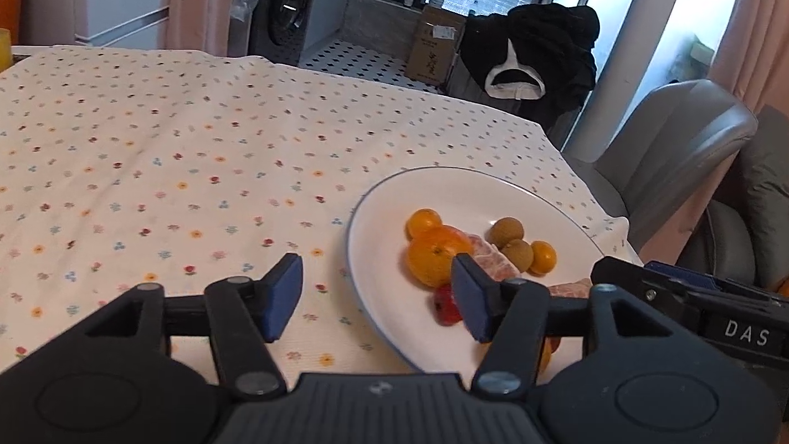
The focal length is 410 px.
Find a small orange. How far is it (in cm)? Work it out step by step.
Pixel: (421, 220)
Opposite edges: (405, 229), (438, 213)
Apparent size = √((438 - 405)² + (229 - 213)²) = 37 px
Real size ≈ 2.5 cm
Distance = focal length · real size / apparent size = 410 · 2.5 / 37 = 27.7 cm
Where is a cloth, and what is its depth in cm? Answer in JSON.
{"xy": [95, 172], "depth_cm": 26.8}
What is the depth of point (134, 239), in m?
0.23
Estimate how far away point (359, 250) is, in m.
0.24
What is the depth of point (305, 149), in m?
0.37
